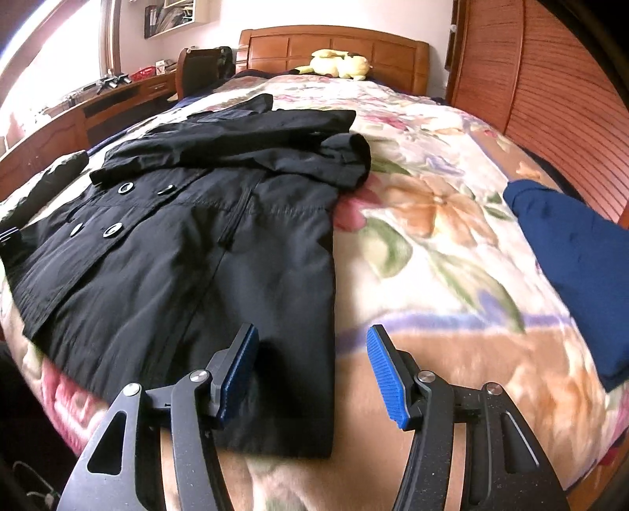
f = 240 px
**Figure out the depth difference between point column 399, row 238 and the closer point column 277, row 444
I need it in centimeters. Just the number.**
10.4

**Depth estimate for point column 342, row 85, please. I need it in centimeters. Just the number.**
106.3

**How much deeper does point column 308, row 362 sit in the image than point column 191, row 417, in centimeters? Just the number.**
6.0

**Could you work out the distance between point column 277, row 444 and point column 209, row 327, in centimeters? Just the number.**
7.2

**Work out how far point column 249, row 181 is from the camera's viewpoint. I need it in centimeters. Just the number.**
23.1

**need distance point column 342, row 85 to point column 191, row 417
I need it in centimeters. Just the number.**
146.8

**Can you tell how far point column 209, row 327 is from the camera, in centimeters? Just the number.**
12.3

